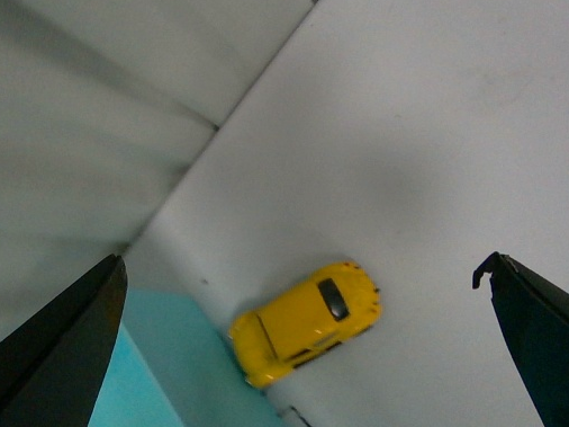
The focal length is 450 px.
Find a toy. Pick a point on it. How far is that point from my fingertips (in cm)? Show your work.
Where the fingertips would meet: at (298, 257), depth ≈ 10.2 cm
Toy: at (307, 323), depth ≈ 26.8 cm
Ahead = object depth - fingertip depth = 26.8 - 10.2 = 16.6 cm
Right of the fingertips ≈ 2.0 cm
Down from the fingertips ≈ 7.5 cm
Straight-line distance = sqrt(ahead^2 + right^2 + down^2) = sqrt(16.6^2 + 2.0^2 + 7.5^2) = 18.3 cm
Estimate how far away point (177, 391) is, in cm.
24.1
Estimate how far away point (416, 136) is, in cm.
31.2
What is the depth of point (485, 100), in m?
0.30
